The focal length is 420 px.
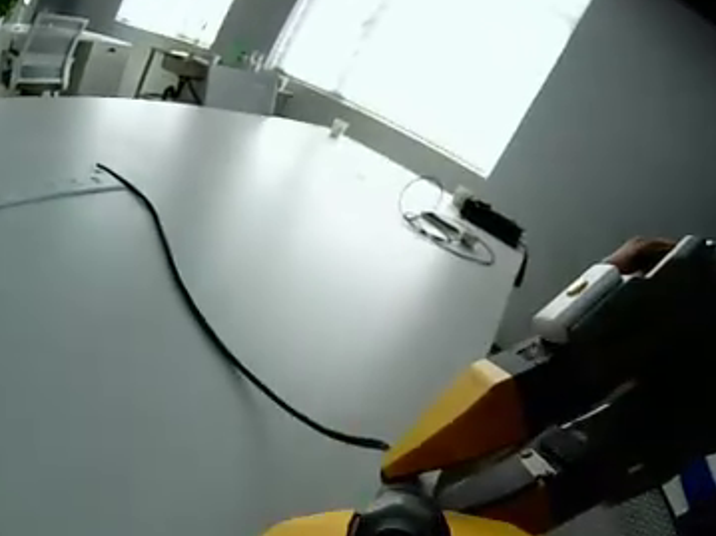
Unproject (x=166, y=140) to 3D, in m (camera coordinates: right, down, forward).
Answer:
(-0.428, -0.294, 0.848)

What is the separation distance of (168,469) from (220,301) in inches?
8.56

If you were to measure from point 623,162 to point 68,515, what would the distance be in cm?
245.1

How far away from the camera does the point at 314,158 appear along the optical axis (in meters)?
1.297

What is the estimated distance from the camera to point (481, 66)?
2237 millimetres

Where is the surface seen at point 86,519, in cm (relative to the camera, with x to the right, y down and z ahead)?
(-16.5, 13.8, 17.7)

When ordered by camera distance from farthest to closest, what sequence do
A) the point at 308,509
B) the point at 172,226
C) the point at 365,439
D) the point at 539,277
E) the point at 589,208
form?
the point at 539,277
the point at 589,208
the point at 172,226
the point at 365,439
the point at 308,509

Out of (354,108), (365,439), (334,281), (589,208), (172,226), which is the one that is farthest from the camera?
(354,108)

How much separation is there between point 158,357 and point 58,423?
0.112 m

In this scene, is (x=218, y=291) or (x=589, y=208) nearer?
(x=218, y=291)

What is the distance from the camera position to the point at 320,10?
8.604 feet

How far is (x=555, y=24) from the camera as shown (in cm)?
198.2

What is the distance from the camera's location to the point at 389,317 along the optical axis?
1.872 ft

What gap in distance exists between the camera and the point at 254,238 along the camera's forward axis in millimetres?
607

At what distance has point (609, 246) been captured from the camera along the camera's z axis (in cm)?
201.3

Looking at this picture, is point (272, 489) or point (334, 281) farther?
point (334, 281)

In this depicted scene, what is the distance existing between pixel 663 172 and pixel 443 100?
1.332 meters

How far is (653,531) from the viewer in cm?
15.3

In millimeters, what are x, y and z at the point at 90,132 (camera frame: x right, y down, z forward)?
(-551, -296, 714)

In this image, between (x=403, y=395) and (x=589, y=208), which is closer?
(x=403, y=395)

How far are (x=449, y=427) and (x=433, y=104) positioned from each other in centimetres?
256.4

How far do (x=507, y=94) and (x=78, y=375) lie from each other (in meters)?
2.464

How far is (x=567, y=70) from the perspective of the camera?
1.953m
